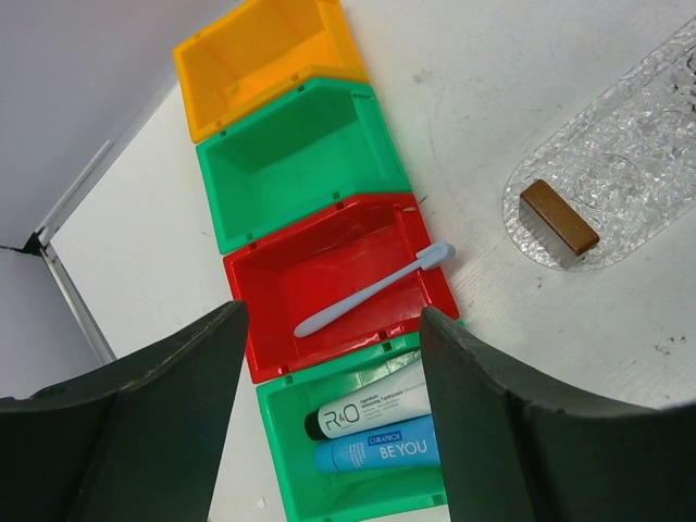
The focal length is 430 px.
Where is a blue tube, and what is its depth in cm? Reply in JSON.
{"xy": [402, 445], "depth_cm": 34.6}
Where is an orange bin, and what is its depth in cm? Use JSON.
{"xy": [269, 46], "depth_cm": 47.7}
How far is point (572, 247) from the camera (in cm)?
28.8
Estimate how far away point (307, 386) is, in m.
0.420
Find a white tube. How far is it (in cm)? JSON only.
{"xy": [397, 397], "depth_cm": 35.2}
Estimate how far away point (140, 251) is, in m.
0.542
